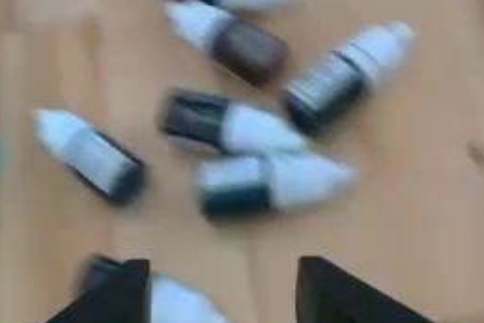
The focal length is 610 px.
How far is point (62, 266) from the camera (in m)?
0.211
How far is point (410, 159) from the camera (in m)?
0.196
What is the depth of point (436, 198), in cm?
18.9
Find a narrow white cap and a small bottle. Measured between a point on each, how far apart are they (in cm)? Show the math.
Narrow white cap: pixel (199, 19), depth ≈ 21.9 cm
Small bottle: pixel (352, 71), depth ≈ 19.5 cm
Gap across the image ≈ 5.4 cm
Depth gap = 21.9 - 19.5 = 2.4 cm
Distance = sqrt(gap across the image^2 + depth gap^2) = sqrt(5.4^2 + 2.4^2) = 5.9 cm
